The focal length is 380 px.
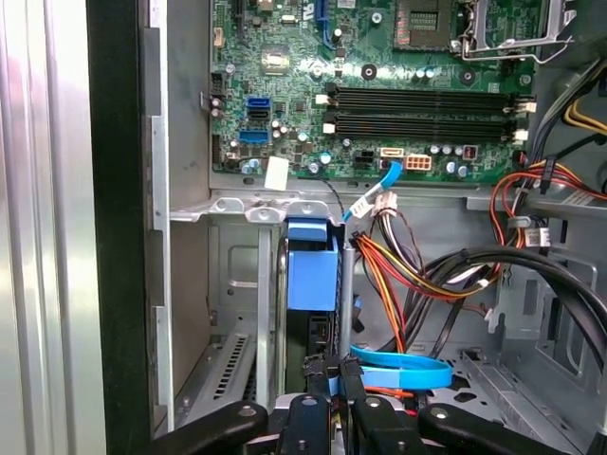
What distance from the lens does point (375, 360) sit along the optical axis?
0.714 feet

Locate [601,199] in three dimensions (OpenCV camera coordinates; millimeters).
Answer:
(201, -22, 249)

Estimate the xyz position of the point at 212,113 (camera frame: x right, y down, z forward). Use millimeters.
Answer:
(-68, -90, 282)

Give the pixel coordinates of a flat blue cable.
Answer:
[398, 371]

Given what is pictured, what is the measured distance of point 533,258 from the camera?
0.233 m

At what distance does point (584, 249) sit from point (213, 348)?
276 mm

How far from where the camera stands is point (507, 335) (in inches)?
10.56

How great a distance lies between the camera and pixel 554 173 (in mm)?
257

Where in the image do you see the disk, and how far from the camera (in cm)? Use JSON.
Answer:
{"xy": [311, 275], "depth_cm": 16.3}

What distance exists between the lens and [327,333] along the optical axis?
6.79 inches

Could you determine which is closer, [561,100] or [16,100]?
[561,100]

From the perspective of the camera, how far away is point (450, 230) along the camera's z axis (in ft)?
1.027

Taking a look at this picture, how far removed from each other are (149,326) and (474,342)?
0.926ft

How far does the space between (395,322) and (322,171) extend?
0.416 feet

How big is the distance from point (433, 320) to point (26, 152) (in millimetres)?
377

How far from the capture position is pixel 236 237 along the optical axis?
1.043 feet

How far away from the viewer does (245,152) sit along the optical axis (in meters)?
0.293

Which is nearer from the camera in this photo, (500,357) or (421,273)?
(421,273)

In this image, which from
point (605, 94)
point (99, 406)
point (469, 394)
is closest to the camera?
point (469, 394)
